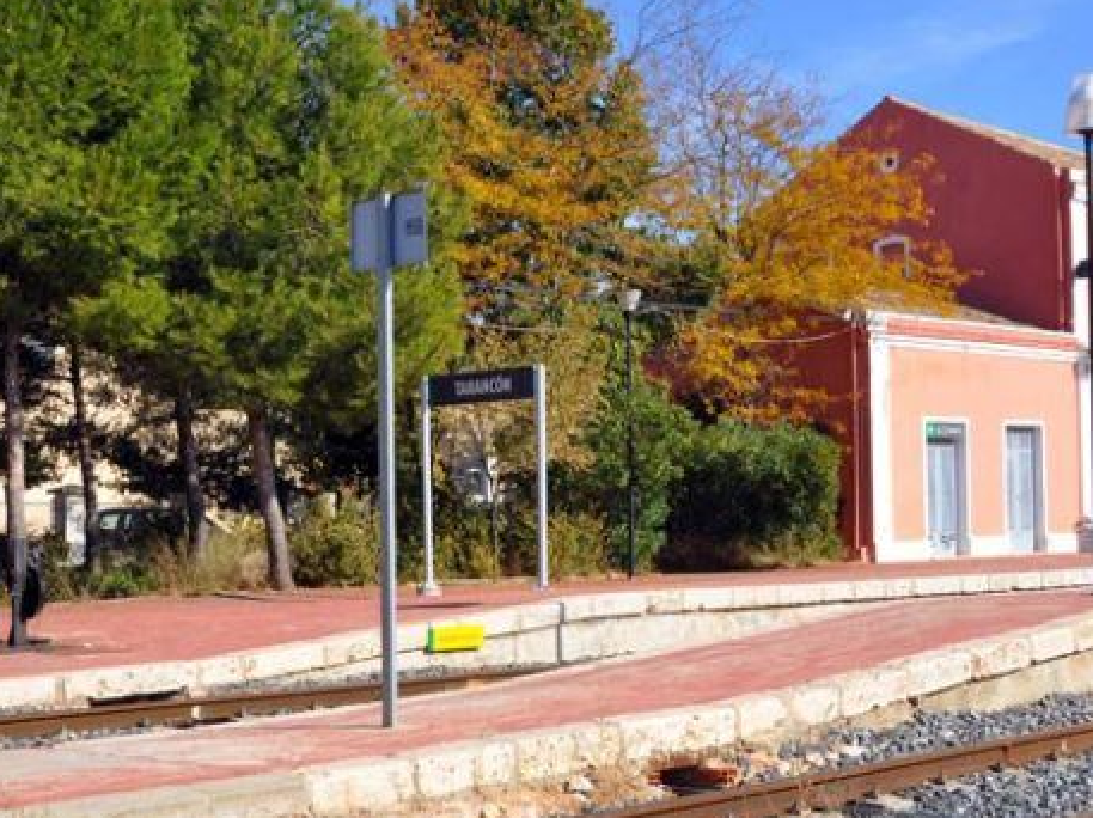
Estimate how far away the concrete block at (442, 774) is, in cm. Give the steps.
Edges: (417, 762), (477, 762)
Real size ≈ 32.0 cm
Apparent size = 477 − 417 = 60 px
Focal length ≈ 1650 px
Distance = focal length × real size ÷ apparent size = 1650 × 32.0 ÷ 60 = 880.0 cm
